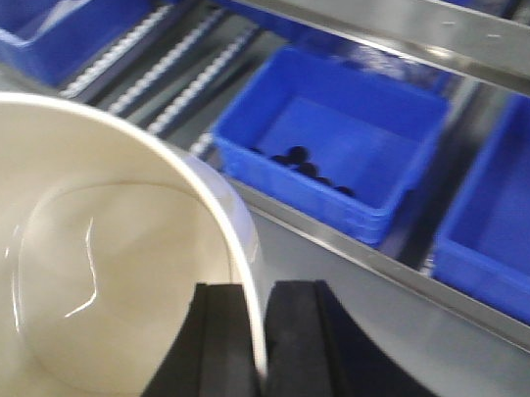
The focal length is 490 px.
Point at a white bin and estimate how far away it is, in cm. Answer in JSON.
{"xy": [74, 260], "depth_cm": 20.7}
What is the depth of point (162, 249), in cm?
20.5
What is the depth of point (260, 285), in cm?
11.4
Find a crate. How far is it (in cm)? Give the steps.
Pixel: (328, 143)
Edges: (243, 91), (417, 177)
Span in the image = √((417 - 243)² + (177 - 91)²) = 194 px
Physical span ≈ 42.8 cm
Depth = focal length × physical span / span in the image = 490 × 42.8 / 194 = 108.1 cm
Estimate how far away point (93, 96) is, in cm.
142.1
